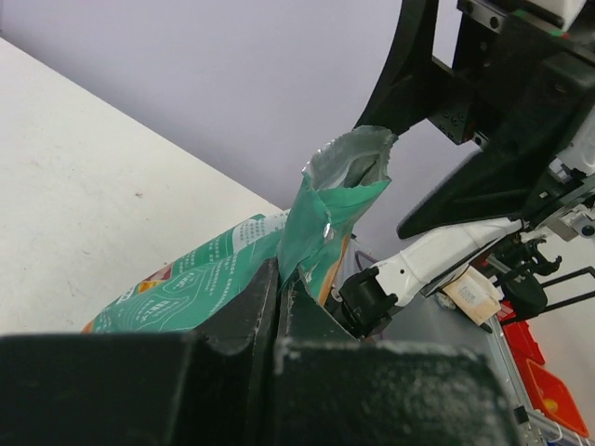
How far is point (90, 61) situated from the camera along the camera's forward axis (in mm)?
706

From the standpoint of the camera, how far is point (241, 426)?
0.059 meters

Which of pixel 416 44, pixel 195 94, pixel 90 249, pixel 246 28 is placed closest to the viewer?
pixel 416 44

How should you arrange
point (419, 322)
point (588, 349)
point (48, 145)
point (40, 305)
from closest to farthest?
1. point (40, 305)
2. point (48, 145)
3. point (419, 322)
4. point (588, 349)

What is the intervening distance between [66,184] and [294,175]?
430mm

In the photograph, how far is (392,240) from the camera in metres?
0.869

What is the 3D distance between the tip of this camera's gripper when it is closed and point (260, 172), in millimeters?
671

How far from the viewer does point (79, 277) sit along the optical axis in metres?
0.448

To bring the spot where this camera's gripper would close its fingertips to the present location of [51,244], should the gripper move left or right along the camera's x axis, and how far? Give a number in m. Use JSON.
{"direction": "left", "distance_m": 0.302}

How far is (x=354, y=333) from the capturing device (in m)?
0.569

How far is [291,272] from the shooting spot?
0.124 m

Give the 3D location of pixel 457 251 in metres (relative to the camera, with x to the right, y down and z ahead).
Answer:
(0.216, 0.032, 0.484)

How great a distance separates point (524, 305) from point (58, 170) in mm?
2047

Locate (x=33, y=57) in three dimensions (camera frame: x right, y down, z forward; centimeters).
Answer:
(-51.6, -33.5, 71.1)

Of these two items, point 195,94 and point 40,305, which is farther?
point 195,94

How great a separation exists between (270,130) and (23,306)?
51.5 cm

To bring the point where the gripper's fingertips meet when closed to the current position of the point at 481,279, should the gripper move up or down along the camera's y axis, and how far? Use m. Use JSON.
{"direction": "down", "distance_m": 0.109}

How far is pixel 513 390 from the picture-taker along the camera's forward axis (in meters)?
0.811

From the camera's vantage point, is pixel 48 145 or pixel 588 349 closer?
pixel 48 145

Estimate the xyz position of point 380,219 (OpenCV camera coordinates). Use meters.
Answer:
(0.196, -0.017, 0.843)

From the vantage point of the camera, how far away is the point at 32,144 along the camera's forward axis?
54.1 cm

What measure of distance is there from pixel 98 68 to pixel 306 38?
16.29 inches

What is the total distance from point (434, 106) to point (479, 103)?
0.049 meters

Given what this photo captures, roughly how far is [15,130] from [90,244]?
22.9cm

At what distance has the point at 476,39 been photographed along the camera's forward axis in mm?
210

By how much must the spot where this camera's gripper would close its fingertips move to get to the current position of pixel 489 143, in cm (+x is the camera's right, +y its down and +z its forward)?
(11.0, -6.3, 4.7)

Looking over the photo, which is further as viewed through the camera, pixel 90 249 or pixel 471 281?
pixel 471 281
